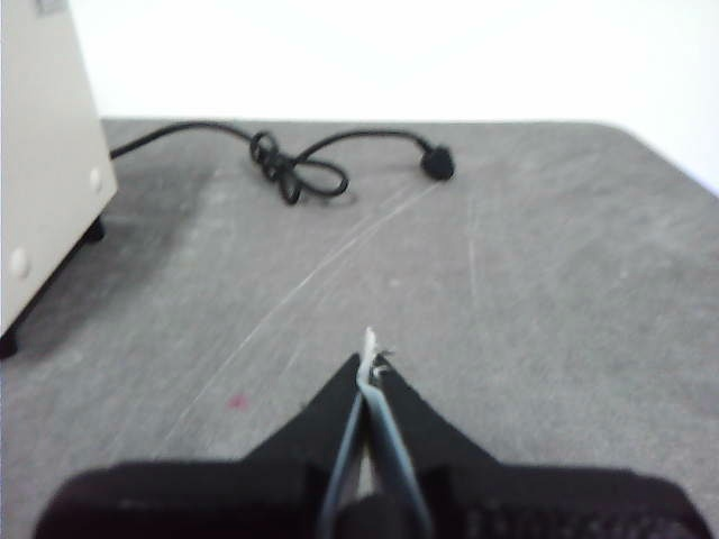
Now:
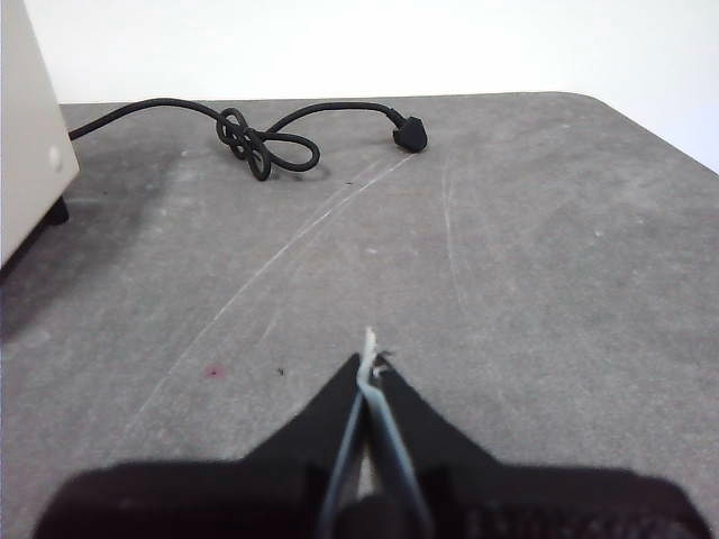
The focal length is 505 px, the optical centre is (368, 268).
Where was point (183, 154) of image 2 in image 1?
[216, 174]
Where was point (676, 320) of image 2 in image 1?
[700, 371]
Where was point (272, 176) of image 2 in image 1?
[301, 200]
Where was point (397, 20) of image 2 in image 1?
[429, 48]
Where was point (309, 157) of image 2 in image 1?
[338, 183]
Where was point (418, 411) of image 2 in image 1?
on the gripper
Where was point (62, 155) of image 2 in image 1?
[102, 175]
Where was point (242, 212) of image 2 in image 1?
[270, 237]
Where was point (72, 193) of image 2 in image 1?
[108, 211]
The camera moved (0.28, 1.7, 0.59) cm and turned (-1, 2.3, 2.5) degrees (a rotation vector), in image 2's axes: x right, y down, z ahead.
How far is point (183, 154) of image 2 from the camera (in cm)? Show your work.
Same point in image 1: (216, 174)
Lens distortion: small
Without the rotation = (216, 174) rotated by (1, -2.3, -2.5) degrees = (189, 171)
Shift in y = 171 - 154 = 17 px
Pixels from centre = 171 - 268 = -97 px
Depth = (focal length * move down - pixels from centre * move ahead) / shift = (505 * 1.7 - (-97) * 0.59) / 17 = (858.5 - (-57.23)) / 17 = 915.73 / 17 = 53.9 cm
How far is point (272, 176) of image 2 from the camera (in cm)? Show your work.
Same point in image 1: (301, 200)
Lens distortion: small
Without the rotation = (301, 200) rotated by (1, -2.3, -2.5) degrees = (277, 194)
Shift in y = 194 - 176 = 18 px
Pixels from centre = 194 - 268 = -74 px
Depth = (focal length * move down - pixels from centre * move ahead) / shift = (505 * 1.7 - (-74) * 0.59) / 18 = (858.5 - (-43.66)) / 18 = 902.16 / 18 = 50.1 cm
